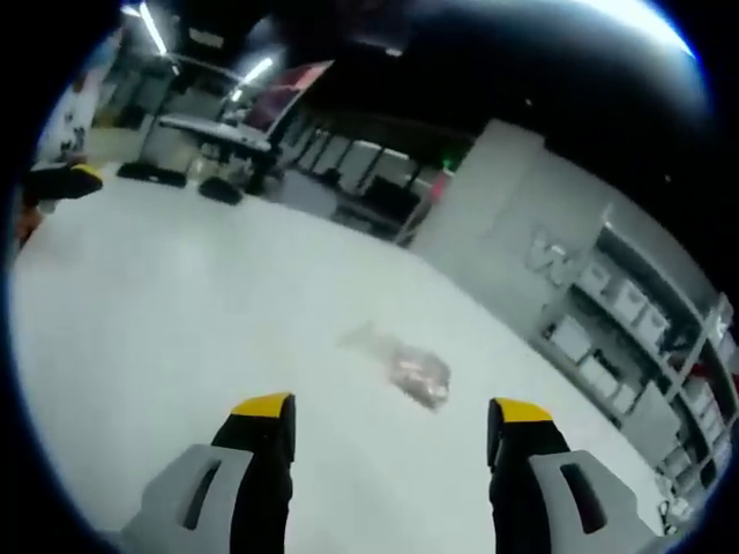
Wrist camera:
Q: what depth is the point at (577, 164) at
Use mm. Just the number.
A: 1961
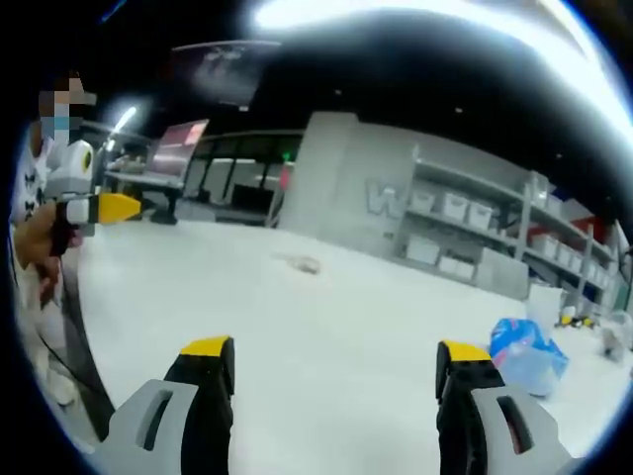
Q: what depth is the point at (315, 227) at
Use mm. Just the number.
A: 3008
